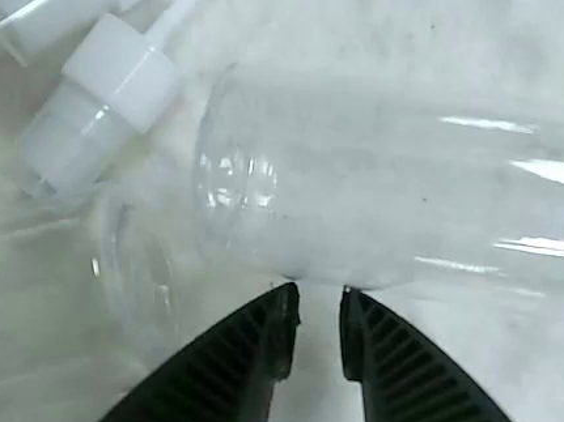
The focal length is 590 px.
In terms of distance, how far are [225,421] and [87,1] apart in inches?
4.80

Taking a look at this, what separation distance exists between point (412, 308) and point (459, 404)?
0.082 m

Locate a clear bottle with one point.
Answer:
(462, 208)

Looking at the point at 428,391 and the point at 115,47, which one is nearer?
the point at 428,391

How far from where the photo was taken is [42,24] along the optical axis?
16.6cm

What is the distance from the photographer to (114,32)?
161 mm

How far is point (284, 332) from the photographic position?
0.130 m

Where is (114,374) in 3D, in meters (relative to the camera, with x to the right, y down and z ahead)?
(-0.047, 0.046, 0.171)

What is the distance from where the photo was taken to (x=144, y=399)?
99mm

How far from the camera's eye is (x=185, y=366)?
0.109m

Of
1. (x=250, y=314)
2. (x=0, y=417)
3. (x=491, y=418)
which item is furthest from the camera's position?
(x=0, y=417)

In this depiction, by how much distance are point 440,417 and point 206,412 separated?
38 millimetres

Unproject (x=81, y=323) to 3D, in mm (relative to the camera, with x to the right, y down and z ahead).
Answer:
(-56, 32, 172)

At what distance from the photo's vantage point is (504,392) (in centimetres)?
16.6

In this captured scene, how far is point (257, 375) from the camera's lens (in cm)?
11.1

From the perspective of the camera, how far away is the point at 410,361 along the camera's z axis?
110 mm

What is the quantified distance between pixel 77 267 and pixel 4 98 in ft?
0.175

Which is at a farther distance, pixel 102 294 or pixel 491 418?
pixel 102 294
